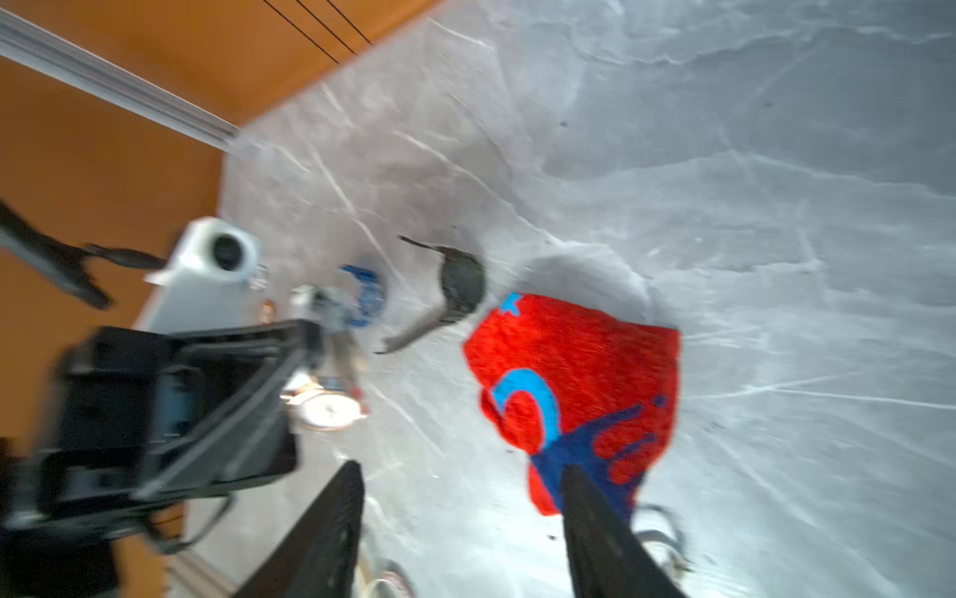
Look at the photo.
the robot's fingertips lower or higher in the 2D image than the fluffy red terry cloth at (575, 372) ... Lower
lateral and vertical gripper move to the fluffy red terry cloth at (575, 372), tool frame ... Right: 7 centimeters / down: 5 centimeters
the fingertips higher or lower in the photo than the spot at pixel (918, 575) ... Higher
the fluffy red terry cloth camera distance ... 22 centimeters
